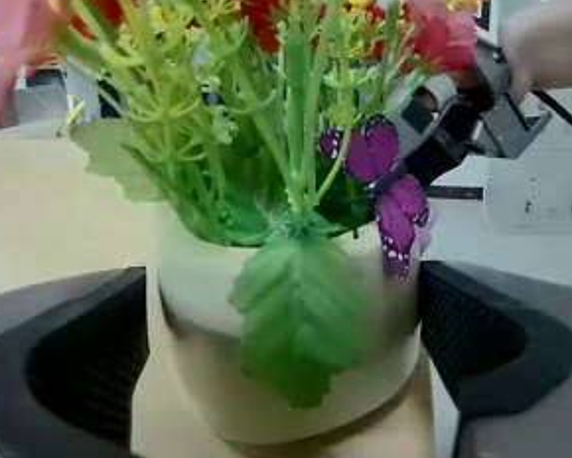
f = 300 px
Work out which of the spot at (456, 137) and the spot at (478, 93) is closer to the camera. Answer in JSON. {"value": "spot at (478, 93)"}
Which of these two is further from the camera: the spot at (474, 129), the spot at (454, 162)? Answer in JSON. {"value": "spot at (454, 162)"}
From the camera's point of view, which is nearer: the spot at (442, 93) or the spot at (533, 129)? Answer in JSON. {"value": "spot at (442, 93)"}
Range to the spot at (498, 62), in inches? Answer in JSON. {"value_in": 5.8}
